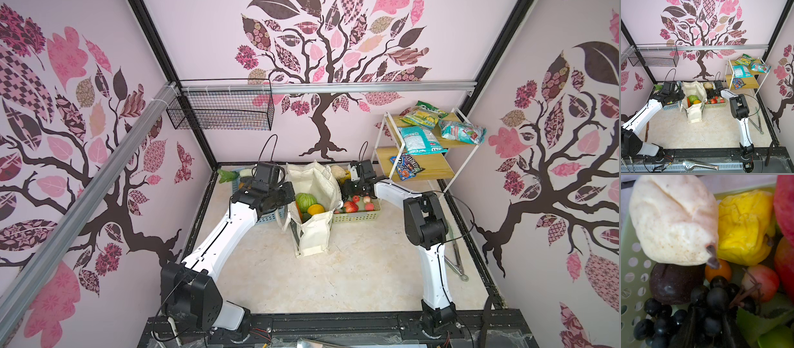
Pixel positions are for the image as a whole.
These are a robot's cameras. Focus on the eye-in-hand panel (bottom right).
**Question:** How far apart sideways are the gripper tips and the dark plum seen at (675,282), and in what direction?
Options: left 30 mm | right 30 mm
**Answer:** left 30 mm

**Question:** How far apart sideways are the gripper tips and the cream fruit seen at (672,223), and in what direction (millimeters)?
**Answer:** Left 19 mm.

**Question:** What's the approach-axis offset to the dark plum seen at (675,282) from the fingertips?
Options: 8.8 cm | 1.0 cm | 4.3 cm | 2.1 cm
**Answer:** 1.0 cm

